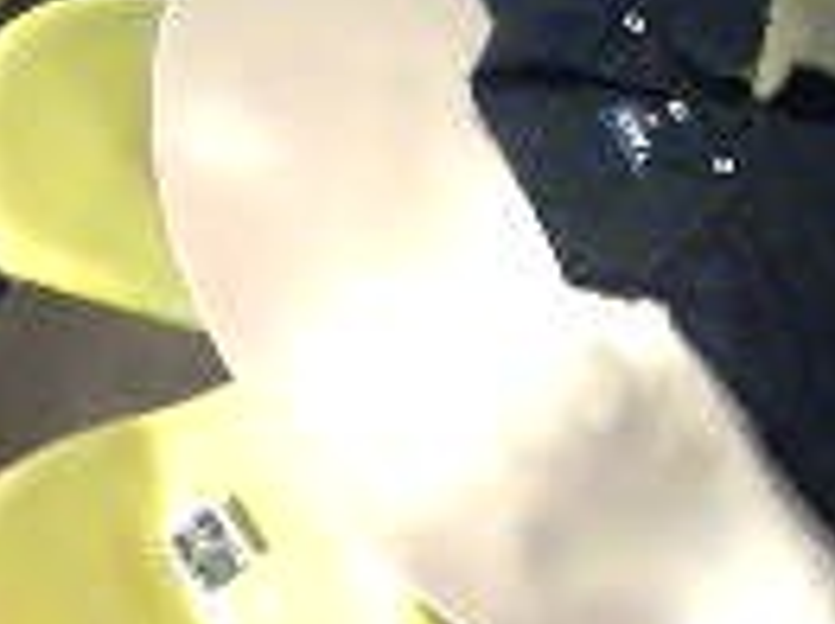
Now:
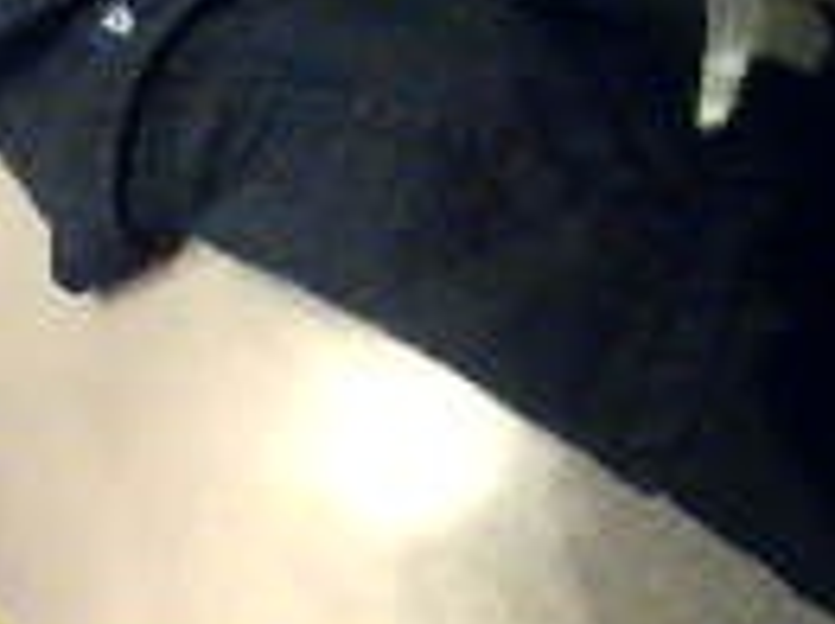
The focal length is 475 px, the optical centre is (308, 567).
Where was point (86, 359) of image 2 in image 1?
[539, 305]
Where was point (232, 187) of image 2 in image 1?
[702, 304]
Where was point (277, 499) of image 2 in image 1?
[650, 430]
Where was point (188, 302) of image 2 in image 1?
[635, 320]
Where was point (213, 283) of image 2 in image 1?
[654, 322]
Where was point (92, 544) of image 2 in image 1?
[486, 412]
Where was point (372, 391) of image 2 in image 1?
[711, 406]
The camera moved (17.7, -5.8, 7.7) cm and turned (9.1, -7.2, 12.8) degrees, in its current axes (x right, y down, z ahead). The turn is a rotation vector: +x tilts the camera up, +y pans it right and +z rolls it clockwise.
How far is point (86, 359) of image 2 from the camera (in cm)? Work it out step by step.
Match in image 1: (539, 305)
Lens distortion: too large to triangulate
Depth by eye ≈ 12.9 cm
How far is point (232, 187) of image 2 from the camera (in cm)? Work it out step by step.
Match in image 1: (702, 304)
Lens distortion: too large to triangulate
Depth by eye ≈ 7.3 cm
